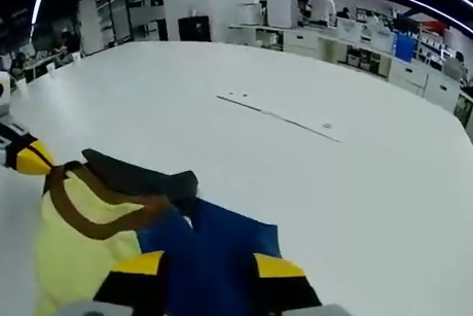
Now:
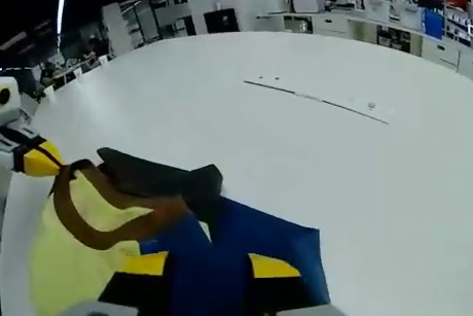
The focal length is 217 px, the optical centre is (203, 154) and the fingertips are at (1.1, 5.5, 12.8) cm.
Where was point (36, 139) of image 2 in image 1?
[26, 137]
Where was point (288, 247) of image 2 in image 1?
[253, 238]
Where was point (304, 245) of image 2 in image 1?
[266, 238]
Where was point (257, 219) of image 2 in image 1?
[226, 216]
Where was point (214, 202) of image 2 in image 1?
[190, 200]
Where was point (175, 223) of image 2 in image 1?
[164, 217]
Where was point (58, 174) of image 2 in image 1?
[49, 173]
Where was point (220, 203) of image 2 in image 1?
[195, 202]
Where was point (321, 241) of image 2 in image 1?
[278, 235]
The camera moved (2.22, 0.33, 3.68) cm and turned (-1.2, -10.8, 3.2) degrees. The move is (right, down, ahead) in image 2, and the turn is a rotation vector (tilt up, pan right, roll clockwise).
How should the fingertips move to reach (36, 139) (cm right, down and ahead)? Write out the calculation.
Same point in image 1: (26, 137)
Lens distortion: too large to triangulate
Estimated depth ~ 21.3 cm
Right of the camera ~ -21.0 cm
Down from the camera ~ -1.9 cm
From the fingertips = (right, down, depth) - fingertips = (-21.0, -1.9, 21.3) - (1.1, 5.5, 12.8) = (-22.1, -7.4, 8.5) cm
Between the fingers? no
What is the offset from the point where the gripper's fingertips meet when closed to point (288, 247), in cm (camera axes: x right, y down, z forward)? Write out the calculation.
Same point in image 1: (253, 238)
Lens distortion: too large to triangulate
Estimated depth ~ 13.8 cm
Right of the camera ~ 6.2 cm
Down from the camera ~ 6.8 cm
From the fingertips = (right, down, depth) - fingertips = (6.2, 6.8, 13.8) - (1.1, 5.5, 12.8) = (5.1, 1.3, 1.0) cm
Between the fingers? no
